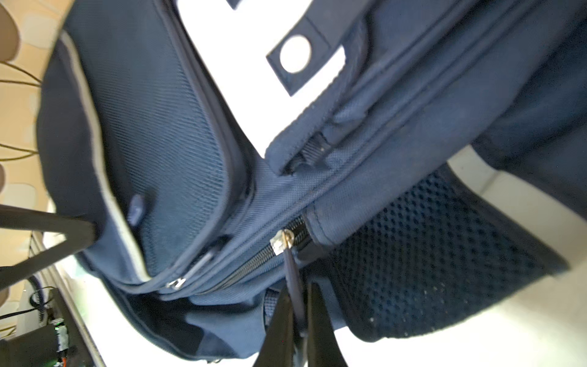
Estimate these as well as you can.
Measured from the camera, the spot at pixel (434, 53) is 6 cm away.
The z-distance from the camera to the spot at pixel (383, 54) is 6 cm.
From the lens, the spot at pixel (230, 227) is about 11 cm away.
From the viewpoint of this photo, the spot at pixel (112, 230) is 14 cm away.
